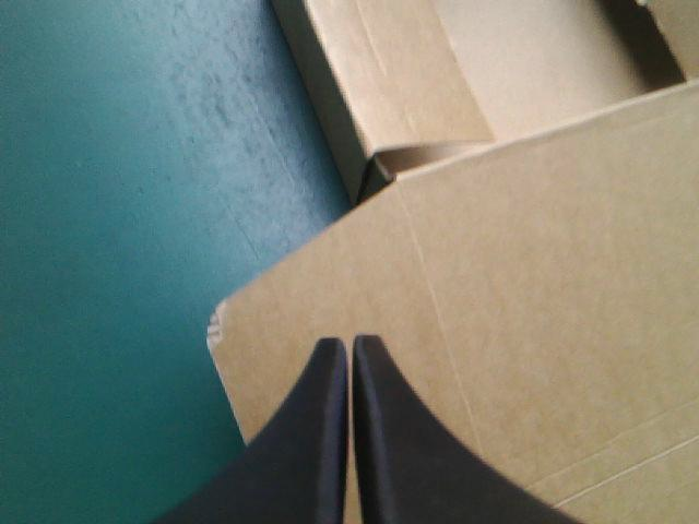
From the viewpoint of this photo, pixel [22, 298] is 11.6 in away.
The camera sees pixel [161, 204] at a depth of 12.3 in.
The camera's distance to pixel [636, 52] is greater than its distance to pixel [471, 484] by 11.4 in.
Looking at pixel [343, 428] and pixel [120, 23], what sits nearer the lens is pixel [343, 428].
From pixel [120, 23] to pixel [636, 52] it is 12.9 in.
